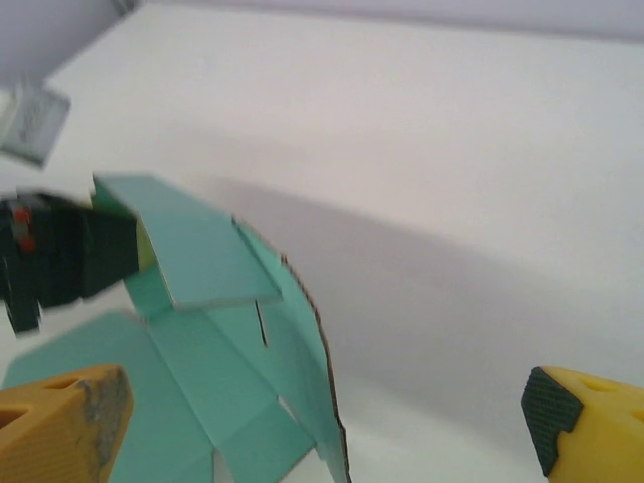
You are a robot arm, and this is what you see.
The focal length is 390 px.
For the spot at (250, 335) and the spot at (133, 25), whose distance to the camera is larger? Probably the spot at (133, 25).
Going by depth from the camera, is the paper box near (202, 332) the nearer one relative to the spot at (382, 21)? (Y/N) Y
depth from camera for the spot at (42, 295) It's about 21.8 cm away.
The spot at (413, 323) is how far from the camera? Roughly 27.8 cm.
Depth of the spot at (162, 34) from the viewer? Depth: 60.6 cm.
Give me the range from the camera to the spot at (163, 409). Depth: 27.5 cm.
